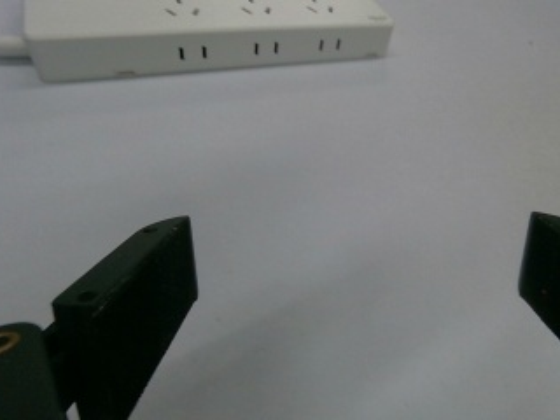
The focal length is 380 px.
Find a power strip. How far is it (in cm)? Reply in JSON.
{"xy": [93, 39], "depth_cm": 19.0}
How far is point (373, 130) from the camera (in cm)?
22.4
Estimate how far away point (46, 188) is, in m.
0.160
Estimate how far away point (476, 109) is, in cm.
25.8
